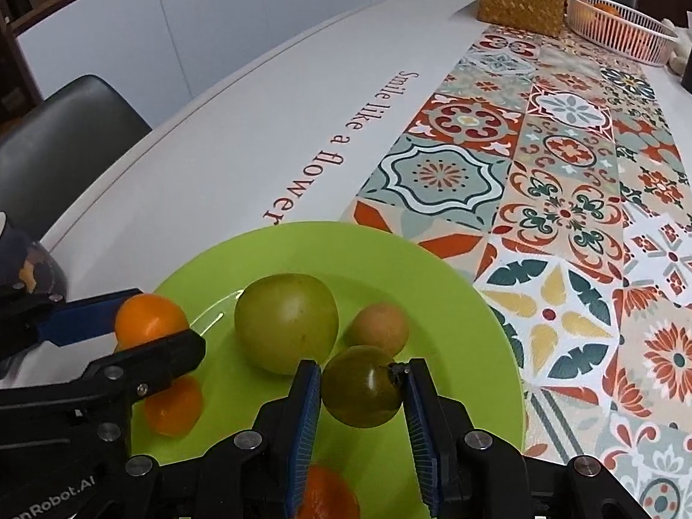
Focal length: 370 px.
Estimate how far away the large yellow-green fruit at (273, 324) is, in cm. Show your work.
Real span ≈ 4.8 cm
Edge pixels: (234, 324), (338, 324)
Apparent span = 338 − 234 = 104 px
Depth = focal length × real span ÷ apparent span = 370 × 4.8 ÷ 104 = 17.1 cm
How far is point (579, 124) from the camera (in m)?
0.316
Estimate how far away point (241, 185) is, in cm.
28.9
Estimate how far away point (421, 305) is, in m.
0.189
